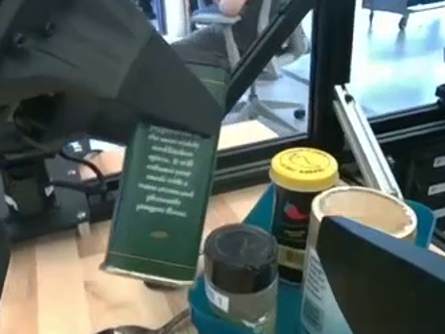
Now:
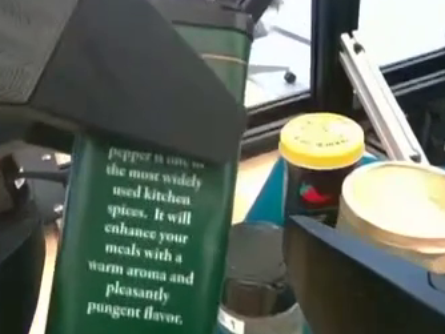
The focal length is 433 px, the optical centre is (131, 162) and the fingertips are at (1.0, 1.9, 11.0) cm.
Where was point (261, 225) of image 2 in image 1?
[253, 230]
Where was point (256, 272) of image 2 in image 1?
[241, 258]
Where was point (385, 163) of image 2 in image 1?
[348, 187]
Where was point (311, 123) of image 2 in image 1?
[296, 154]
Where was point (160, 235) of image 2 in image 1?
[176, 171]
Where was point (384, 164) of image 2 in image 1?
[348, 188]
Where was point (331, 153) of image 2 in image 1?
[308, 178]
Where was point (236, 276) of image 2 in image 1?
[224, 260]
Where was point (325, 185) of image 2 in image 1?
[303, 205]
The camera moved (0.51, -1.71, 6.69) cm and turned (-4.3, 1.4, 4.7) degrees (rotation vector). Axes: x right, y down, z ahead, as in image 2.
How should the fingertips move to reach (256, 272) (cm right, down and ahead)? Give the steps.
Same point in image 1: (241, 258)
Lens distortion: small
Without the rotation = (241, 258) rotated by (4.3, -1.4, -4.7) degrees = (234, 215)
Shift in y = 215 - 272 = -57 px
Pixels from centre = 215 - 162 = 53 px
Depth = (focal length * move down - pixels from centre * move ahead) / shift = (433 * (-1.71) - 53 * 6.69) / (-57) = (-740.43 - 354.57) / (-57) = -1095 / (-57) = 19.2 cm
Right of the camera = (x - centre x) * depth / focal length = (256 - 131) * 19.2 / 433 = 5.5 cm
Down from the camera = (y - centre y) * depth / focal length = (272 - 162) * 19.2 / 433 = 4.9 cm
From the fingertips = (right, down, depth) - fingertips = (5.5, 4.9, 19.2) - (1.0, 1.9, 11.0) = (4.5, 3.0, 8.2) cm
Between the fingers? no
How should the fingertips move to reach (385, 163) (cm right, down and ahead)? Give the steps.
Same point in image 1: (348, 187)
Lens distortion: small
Without the rotation = (348, 187) rotated by (4.3, -1.4, -4.7) degrees = (335, 137)
Shift in x = 335 - 385 = -50 px
Pixels from centre = 335 - 131 = 204 px
Depth = (focal length * move right - pixels from centre * move ahead) / shift = (433 * 0.51 - 204 * 6.69) / (-50) = (220.83 - 1364.76) / (-50) = -1143.93 / (-50) = 22.9 cm
Right of the camera = (x - centre x) * depth / focal length = (385 - 131) * 22.9 / 433 = 13.4 cm
Down from the camera = (y - centre y) * depth / focal length = (163 - 162) * 22.9 / 433 = 0.1 cm
From the fingertips = (right, down, depth) - fingertips = (13.4, 0.1, 22.9) - (1.0, 1.9, 11.0) = (12.4, -1.8, 11.9) cm
Between the fingers? no
